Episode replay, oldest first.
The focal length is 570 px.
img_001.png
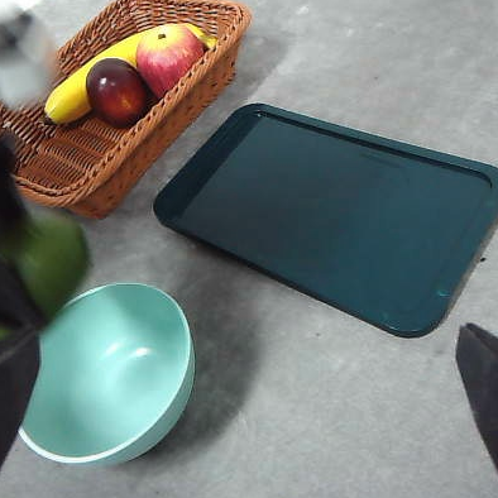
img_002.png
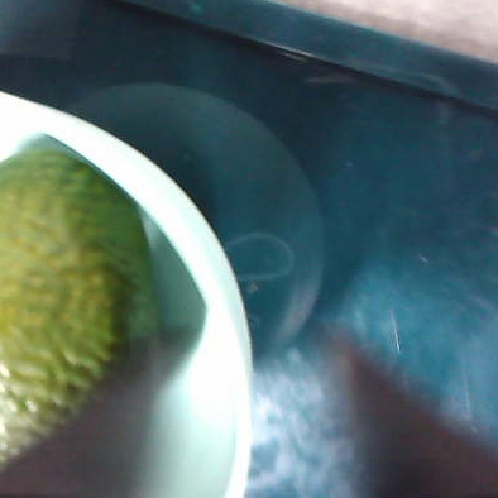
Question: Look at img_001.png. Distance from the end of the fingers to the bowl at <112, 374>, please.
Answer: 31.6 centimeters.

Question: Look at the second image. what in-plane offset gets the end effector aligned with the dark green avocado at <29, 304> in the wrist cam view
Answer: Left 4.3 centimeters, up 1.5 centimeters.

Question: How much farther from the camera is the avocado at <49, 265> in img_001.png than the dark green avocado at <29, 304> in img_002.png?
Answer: 18.4 centimeters.

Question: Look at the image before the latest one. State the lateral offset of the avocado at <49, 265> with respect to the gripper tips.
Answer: Left 10.3 centimeters.

